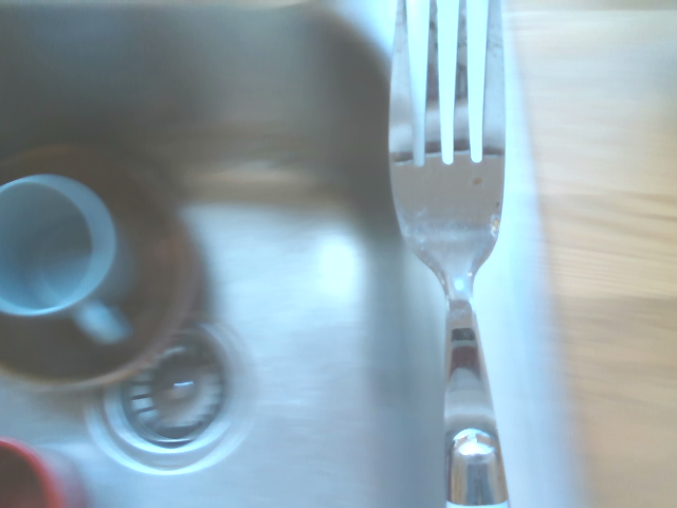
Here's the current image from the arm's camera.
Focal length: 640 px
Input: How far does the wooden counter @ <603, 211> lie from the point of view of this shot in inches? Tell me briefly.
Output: Depth: 16.9 inches.
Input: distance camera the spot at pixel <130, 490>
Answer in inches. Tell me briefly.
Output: 16.6 inches, roughly.
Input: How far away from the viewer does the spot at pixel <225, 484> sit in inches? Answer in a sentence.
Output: I'd say 16.6 inches.
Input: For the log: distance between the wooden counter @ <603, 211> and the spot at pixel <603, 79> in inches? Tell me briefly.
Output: Straight line: 3.7 inches.
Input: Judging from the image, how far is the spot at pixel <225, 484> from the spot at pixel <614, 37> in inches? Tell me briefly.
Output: Approximately 15.9 inches.
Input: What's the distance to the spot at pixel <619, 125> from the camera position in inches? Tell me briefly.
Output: About 17.4 inches.
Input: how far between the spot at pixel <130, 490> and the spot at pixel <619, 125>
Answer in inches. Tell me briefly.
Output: Best guess: 16.0 inches.
